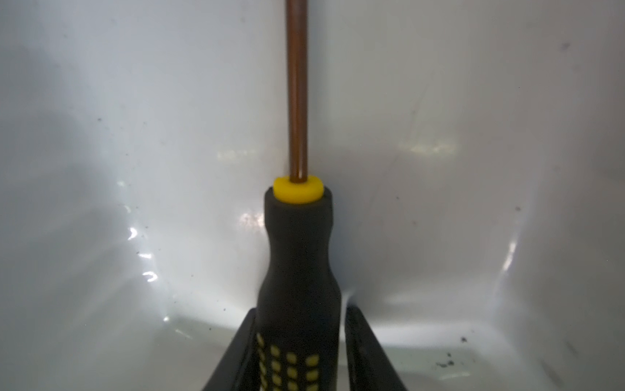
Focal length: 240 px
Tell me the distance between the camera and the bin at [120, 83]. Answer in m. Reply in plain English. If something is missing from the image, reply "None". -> From the lens, the bin at [120, 83] is about 0.068 m away.
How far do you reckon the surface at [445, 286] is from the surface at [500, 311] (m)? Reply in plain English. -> The distance of the surface at [445, 286] from the surface at [500, 311] is about 0.019 m.
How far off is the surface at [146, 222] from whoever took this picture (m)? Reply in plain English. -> Along the camera's viewing axis, the surface at [146, 222] is 0.091 m out.
